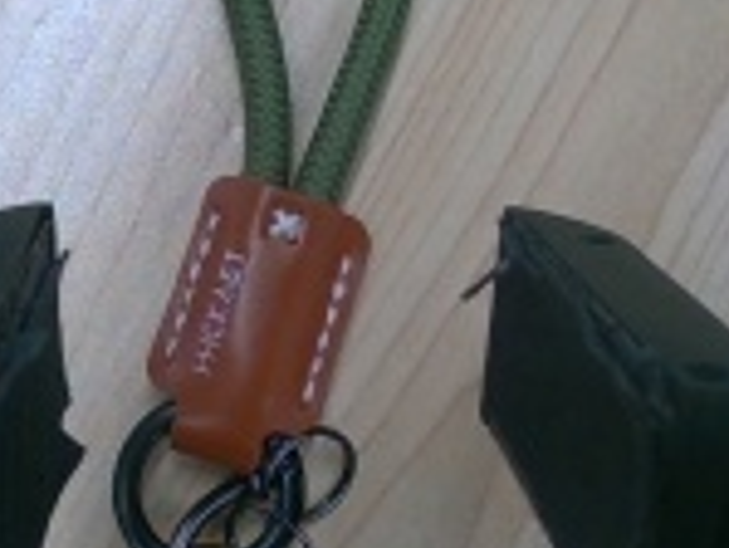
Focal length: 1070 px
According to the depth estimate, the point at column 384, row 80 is 16.7 centimetres from the camera.
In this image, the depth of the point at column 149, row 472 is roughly 15.6 centimetres.
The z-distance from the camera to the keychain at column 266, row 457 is 15.0 centimetres.
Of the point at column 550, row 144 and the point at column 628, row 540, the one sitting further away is the point at column 550, row 144.
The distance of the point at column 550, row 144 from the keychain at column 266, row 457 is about 6.5 centimetres.
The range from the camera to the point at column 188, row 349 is 15.0 centimetres.
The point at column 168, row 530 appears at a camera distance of 15.6 centimetres.
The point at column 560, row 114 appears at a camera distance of 17.1 centimetres.
